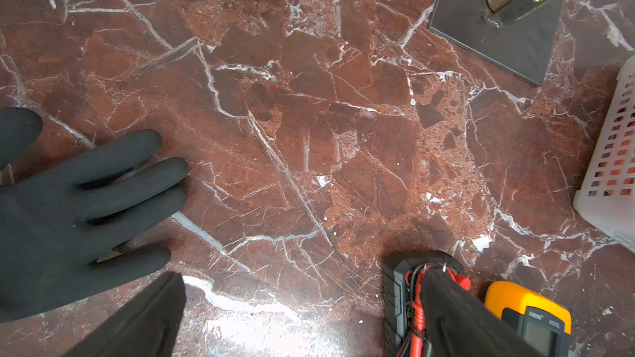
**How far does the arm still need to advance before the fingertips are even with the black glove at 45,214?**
70 mm or so.

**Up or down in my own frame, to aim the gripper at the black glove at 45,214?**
Go down.

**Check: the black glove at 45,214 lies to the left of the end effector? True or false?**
True.

